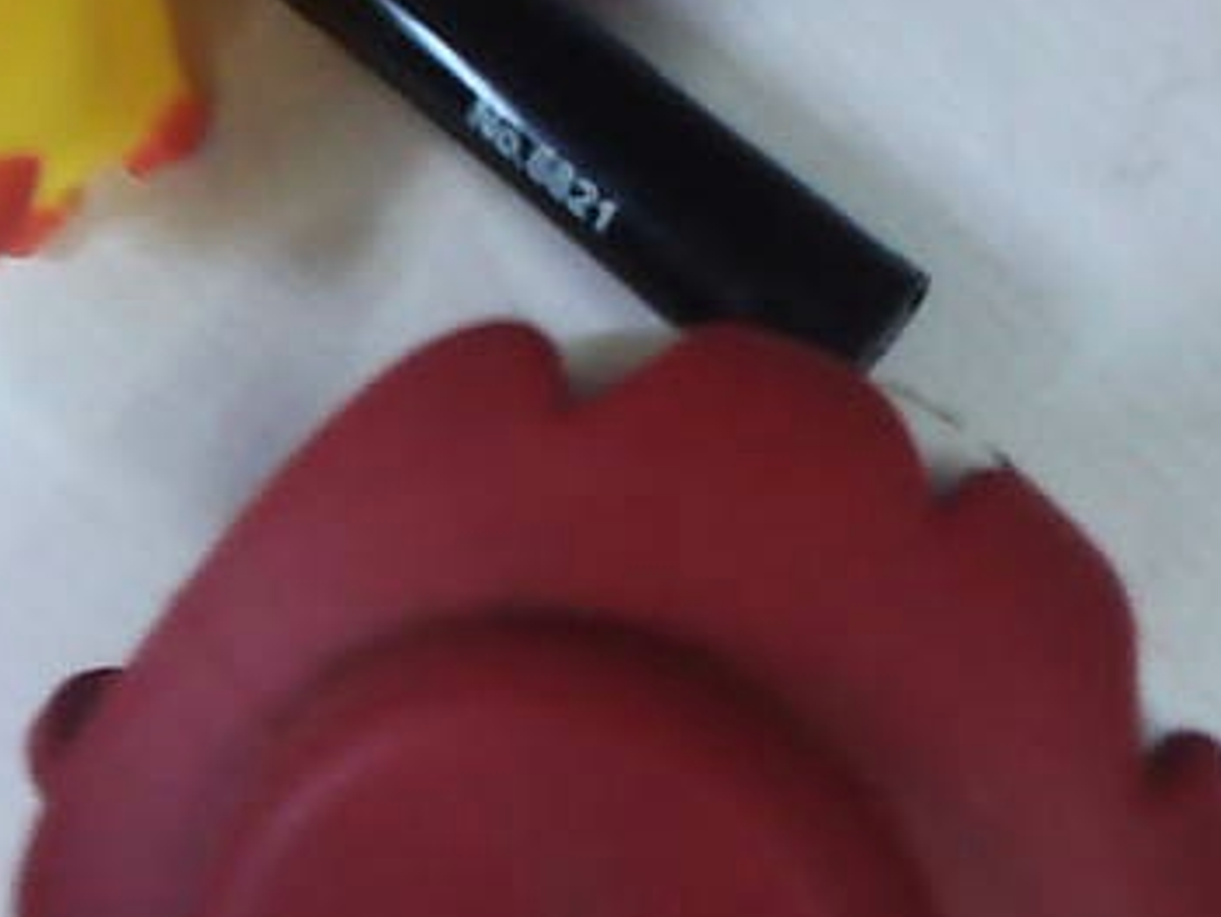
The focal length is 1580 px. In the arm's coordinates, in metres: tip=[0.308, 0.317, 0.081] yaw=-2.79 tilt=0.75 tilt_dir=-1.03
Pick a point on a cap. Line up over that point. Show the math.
Cap: pixel (643, 800)
Spot straight below the gripper: (552, 856)
Offset right in the image ≈ 0.010 m
Offset up in the image ≈ 0.007 m
Image right, in the arm's axes = (cos(yaw), sin(yaw)) = (cos(-2.79), sin(-2.79)) = (-0.939, -0.344)
Image up, in the arm's axes = (-sin(yaw), cos(yaw)) = (0.344, -0.939)
Move = offset right · image right + offset up · image up = 0.010 · (-0.939, -0.344) + 0.007 · (0.344, -0.939) = (-0.007, -0.010) m
Goal = tip + move = (0.308, 0.317) + (-0.007, -0.010) = (0.301, 0.307) m
Length of the move = √((-0.007)² + (-0.010)²) = 0.012 m
Lined up before moving (within 0.02 m)? 0.012 < 0.02, so yes
